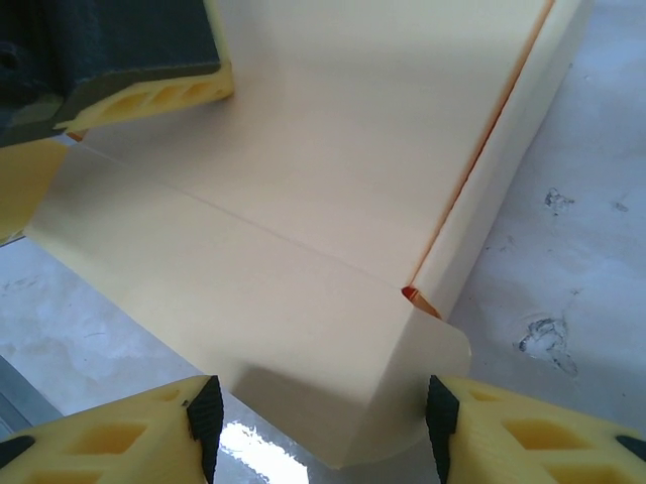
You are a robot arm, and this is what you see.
Q: What's the length of the vector from the spot at pixel (511,56) to the box at (302,201)? Report lengths in m. Roughly is fine.
A: Close to 0.06m.
Q: Give the 3D distance separating the spot at pixel (205,163) and the spot at pixel (12,225). Report lengths in m. Roughly is fine.
A: That's roughly 0.09m.
Q: Looking at this photo, what's the depth of the box at (302,201)? Report lengths in m. Roughly is fine.
A: Roughly 0.10m.
